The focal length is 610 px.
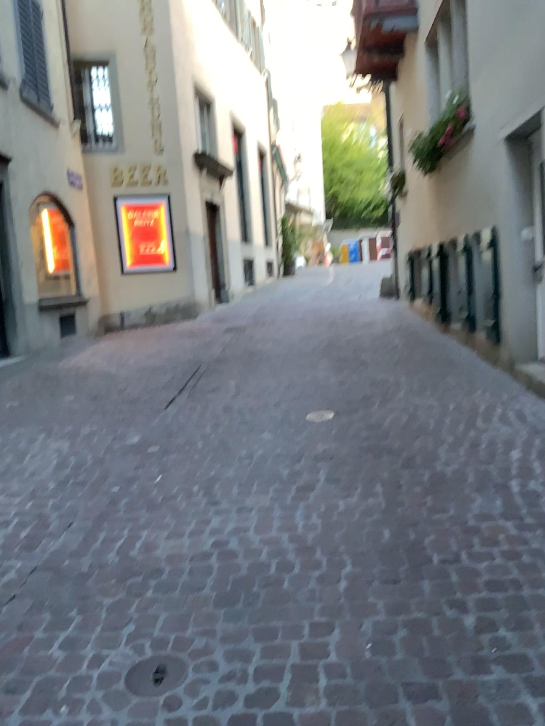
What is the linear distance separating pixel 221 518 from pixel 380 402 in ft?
6.28

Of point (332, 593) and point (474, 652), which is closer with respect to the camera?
point (474, 652)

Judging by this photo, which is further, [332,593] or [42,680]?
[332,593]

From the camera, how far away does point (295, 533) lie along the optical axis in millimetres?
2740

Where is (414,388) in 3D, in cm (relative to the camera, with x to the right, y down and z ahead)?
(110, 26, 466)

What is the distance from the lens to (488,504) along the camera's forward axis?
2.81 metres

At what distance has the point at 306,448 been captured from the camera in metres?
3.83

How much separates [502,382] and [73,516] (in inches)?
126

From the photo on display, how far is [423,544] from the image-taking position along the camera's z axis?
2537mm

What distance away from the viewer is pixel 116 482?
3449mm

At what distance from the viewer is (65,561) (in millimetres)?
2656

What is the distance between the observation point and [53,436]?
4.10 meters

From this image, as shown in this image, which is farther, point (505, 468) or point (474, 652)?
point (505, 468)

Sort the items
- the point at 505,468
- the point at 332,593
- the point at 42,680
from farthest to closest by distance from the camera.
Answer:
the point at 505,468 → the point at 332,593 → the point at 42,680

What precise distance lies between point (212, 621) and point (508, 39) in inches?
174

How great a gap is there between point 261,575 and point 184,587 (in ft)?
1.00

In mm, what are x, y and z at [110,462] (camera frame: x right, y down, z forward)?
(-984, 658, 3727)

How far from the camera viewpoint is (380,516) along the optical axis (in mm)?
2824

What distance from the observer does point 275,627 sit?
2104 mm

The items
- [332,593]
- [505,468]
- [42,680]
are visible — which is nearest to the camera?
[42,680]

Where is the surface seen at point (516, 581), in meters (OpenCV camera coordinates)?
(0.90, 0.83, 2.24)

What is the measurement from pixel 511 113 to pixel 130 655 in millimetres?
4400

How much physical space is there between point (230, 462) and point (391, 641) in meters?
1.87
